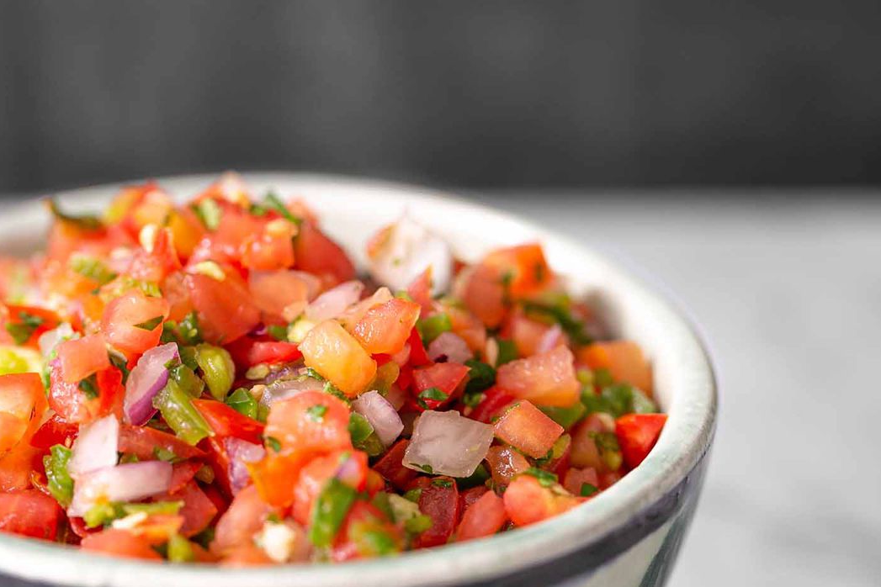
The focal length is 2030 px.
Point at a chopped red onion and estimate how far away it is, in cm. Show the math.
Location: (119, 484)
Opposite edges: (71, 497), (170, 470)
Apparent size = sqrt((170 - 71)^2 + (497 - 470)^2) = 103 px
Actual size: about 1.4 cm
Depth = focal length * actual size / apparent size = 2030 * 1.4 / 103 = 27.6 cm
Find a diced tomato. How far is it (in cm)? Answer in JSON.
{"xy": [18, 513], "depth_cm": 28.1}
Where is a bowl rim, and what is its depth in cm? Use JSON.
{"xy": [215, 580], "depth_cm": 25.0}
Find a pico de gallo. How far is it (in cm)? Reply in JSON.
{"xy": [250, 388], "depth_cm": 29.9}
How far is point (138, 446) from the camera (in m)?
0.282
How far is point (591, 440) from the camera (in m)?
0.310
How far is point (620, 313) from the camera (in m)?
0.342
